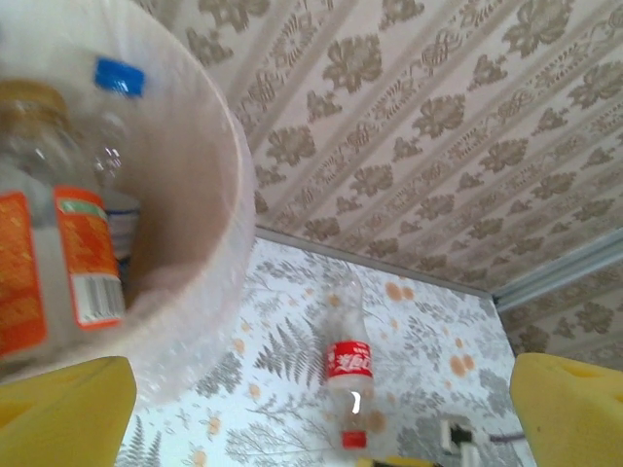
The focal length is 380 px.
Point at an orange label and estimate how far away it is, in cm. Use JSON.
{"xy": [22, 318], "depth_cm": 16.7}
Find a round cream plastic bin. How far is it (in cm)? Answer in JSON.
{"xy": [191, 182], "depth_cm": 26.1}
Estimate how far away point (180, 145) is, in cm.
26.5
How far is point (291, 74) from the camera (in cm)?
41.5
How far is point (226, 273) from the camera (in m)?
0.176
